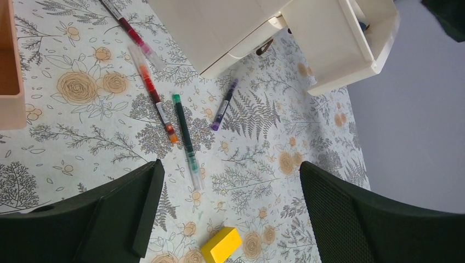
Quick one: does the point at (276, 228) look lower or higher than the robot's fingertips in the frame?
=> lower
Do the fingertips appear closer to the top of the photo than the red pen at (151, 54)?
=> nope
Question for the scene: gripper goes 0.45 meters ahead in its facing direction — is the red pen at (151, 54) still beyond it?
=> nope
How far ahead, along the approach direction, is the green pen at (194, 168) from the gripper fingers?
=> 0.095 meters
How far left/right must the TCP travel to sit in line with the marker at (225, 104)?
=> 0.012 meters to the left
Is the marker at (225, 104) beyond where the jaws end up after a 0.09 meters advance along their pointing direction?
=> yep
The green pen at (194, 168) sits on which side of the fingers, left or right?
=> left
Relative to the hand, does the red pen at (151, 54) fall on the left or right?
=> left
